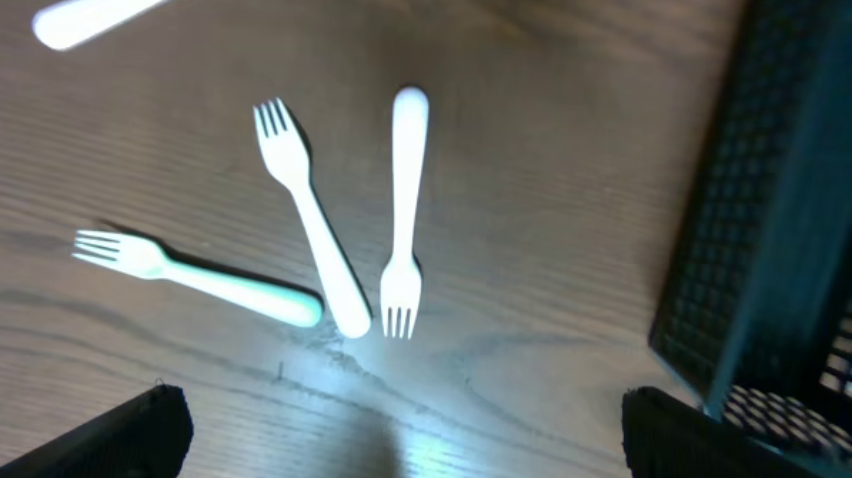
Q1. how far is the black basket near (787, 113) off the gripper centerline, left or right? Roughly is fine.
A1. 19 cm right

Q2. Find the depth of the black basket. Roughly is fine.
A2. Roughly 22 cm

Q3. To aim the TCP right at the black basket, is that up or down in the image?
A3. Up

